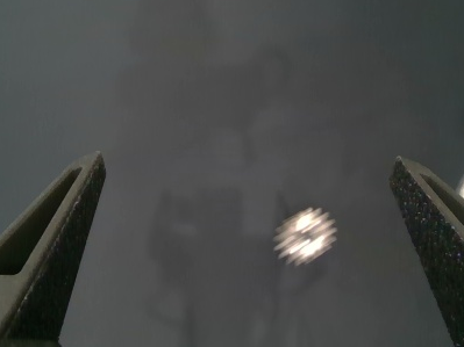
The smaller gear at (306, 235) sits 13.6 in from the camera.
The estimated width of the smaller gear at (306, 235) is 2.3 in.
